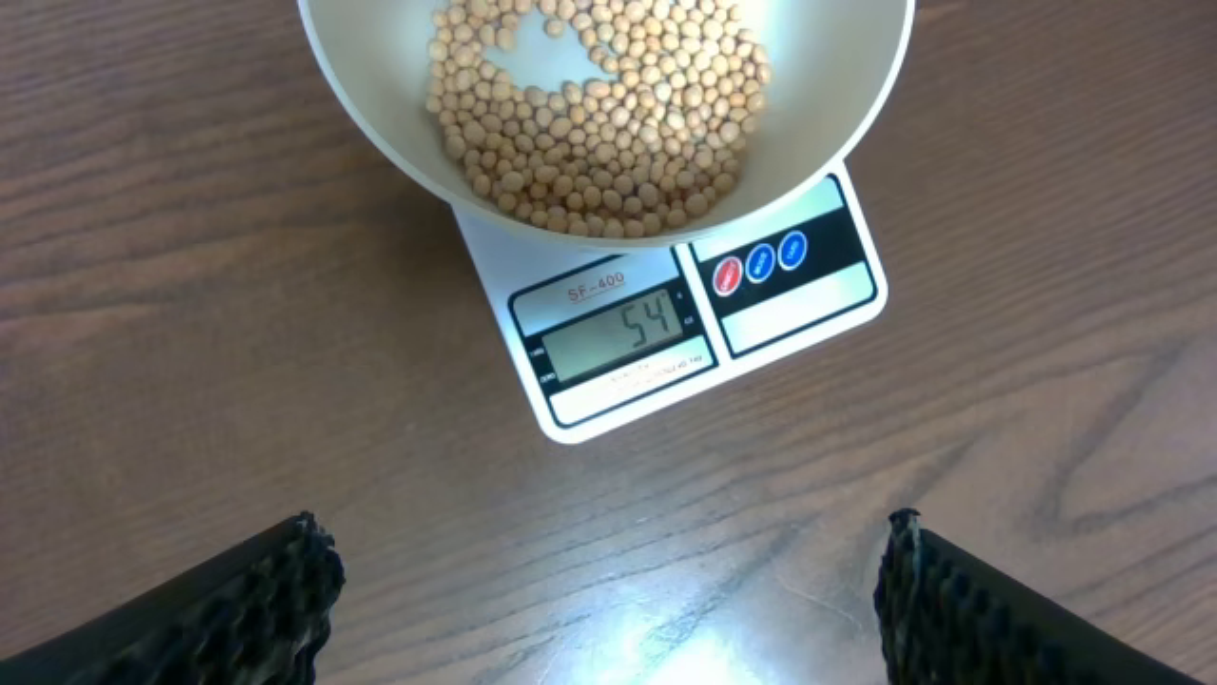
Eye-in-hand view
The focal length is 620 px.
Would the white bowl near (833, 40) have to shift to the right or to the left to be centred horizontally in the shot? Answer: Left
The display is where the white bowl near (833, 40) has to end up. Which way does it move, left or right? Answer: Left
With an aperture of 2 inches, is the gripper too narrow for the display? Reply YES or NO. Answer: NO
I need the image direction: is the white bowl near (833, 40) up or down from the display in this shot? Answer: Up
